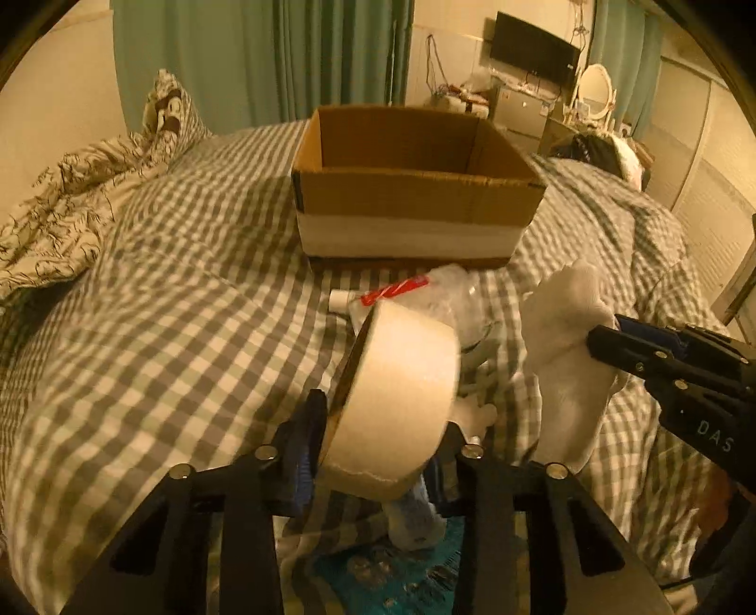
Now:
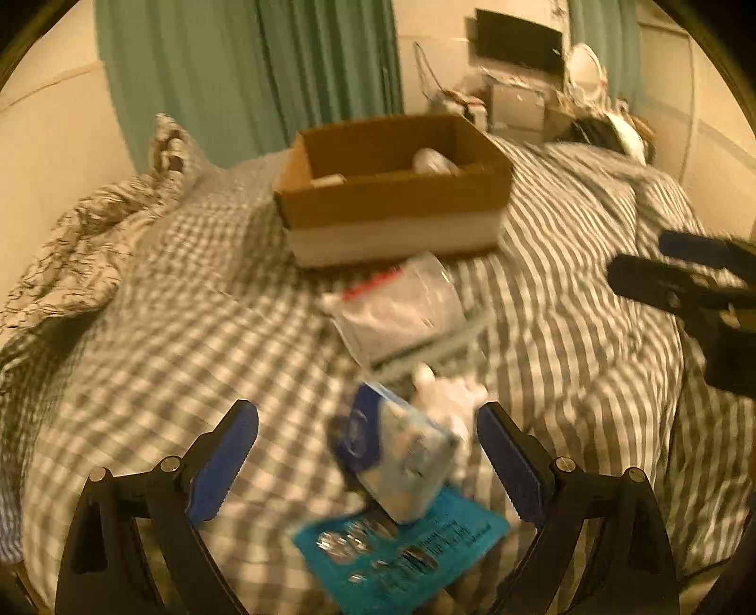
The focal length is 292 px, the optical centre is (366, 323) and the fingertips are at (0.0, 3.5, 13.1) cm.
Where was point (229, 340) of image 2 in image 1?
[228, 337]
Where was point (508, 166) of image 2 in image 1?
[540, 187]
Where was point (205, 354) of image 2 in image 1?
[202, 353]
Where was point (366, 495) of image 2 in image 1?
[386, 517]
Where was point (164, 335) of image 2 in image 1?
[155, 328]
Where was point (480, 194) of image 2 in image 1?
[507, 208]
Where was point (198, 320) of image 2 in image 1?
[191, 310]
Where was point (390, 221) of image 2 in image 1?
[409, 219]
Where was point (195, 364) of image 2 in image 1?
[190, 367]
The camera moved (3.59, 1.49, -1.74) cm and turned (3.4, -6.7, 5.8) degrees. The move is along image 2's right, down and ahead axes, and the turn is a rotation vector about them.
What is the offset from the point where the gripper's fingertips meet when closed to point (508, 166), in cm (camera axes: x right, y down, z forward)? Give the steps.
In image 1: (540, 187)
Lens distortion: too large to triangulate
Depth: about 20.2 cm
Right of the camera: about 12.2 cm
Down from the camera: about -13.5 cm
From the fingertips = (right, down, depth) - fingertips = (12.2, -13.5, 20.2) - (0.0, 3.5, 13.1) = (12.2, -17.0, 7.1) cm
Is that point where the fingertips would close? no
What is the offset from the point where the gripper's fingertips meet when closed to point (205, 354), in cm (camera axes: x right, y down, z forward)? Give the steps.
In image 1: (202, 353)
Lens distortion: too large to triangulate
Depth: about 17.1 cm
Right of the camera: about -10.6 cm
Down from the camera: about 2.0 cm
From the fingertips = (right, down, depth) - fingertips = (-10.6, 2.0, 17.1) - (0.0, 3.5, 13.1) = (-10.6, -1.5, 4.0) cm
Is that point where the fingertips would close? no
